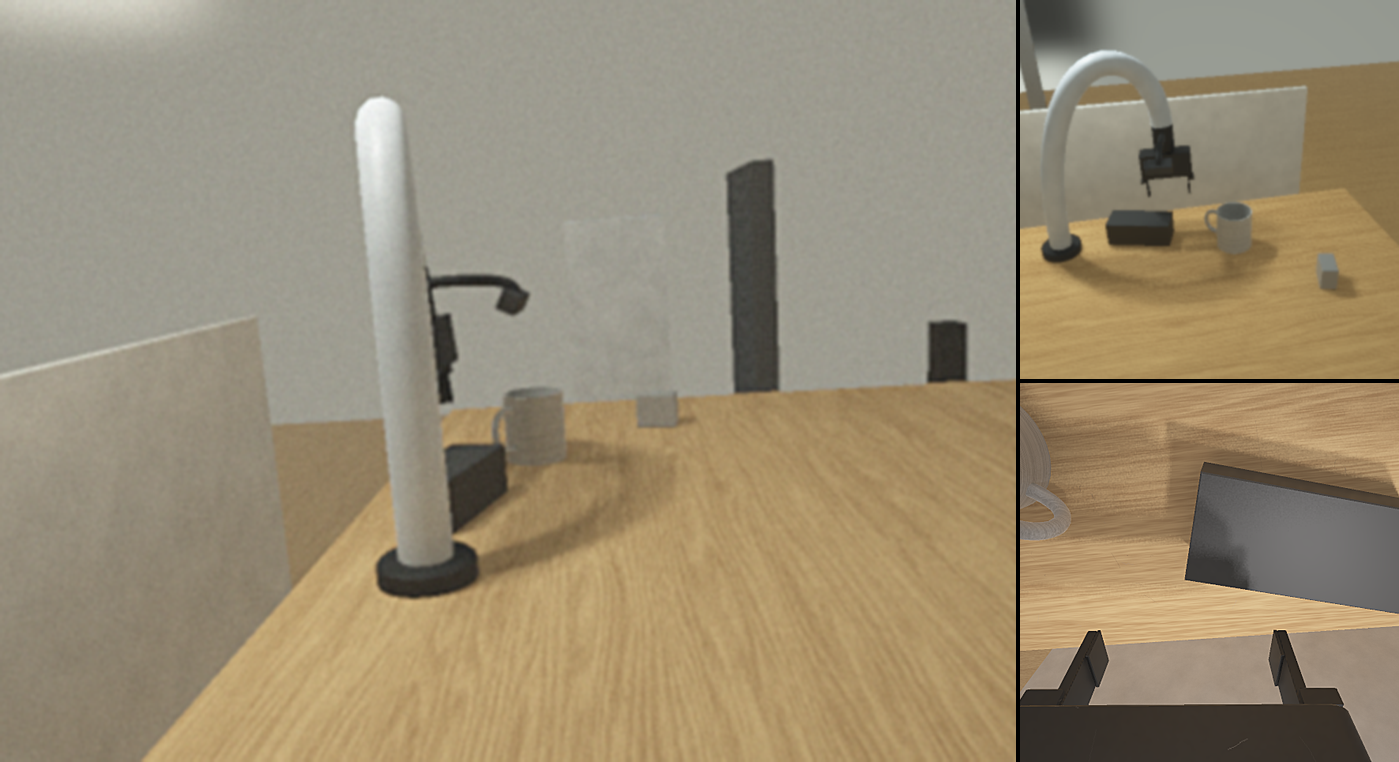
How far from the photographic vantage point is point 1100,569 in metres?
0.233

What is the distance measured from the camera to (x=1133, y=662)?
721mm

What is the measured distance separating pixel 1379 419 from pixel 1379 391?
0.015 meters

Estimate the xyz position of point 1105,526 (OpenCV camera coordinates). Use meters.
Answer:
(-0.083, -0.036, 0.215)

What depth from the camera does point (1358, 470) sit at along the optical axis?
194mm

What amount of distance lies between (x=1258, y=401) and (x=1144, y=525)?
0.117 meters

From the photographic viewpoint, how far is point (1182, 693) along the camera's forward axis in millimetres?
620

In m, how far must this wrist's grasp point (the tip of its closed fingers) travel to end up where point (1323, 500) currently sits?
0.107

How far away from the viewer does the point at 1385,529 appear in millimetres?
154

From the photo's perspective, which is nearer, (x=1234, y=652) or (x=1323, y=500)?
(x=1323, y=500)

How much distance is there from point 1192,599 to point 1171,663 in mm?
514

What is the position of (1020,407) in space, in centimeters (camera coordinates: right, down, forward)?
(-12.4, -10.7, 17.7)

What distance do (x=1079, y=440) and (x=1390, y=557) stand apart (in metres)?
0.215

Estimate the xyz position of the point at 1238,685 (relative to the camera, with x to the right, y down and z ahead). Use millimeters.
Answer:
(66, 260, 624)

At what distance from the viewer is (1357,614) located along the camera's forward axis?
0.819 feet

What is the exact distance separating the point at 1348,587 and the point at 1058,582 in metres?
0.230

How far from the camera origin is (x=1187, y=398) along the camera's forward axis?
0.576 feet

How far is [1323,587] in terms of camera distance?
17.2 cm

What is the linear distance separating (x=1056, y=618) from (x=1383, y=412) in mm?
307

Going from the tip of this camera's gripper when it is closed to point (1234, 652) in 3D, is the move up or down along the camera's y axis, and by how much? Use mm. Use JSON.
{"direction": "down", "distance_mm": 173}

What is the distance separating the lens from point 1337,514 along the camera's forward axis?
151mm
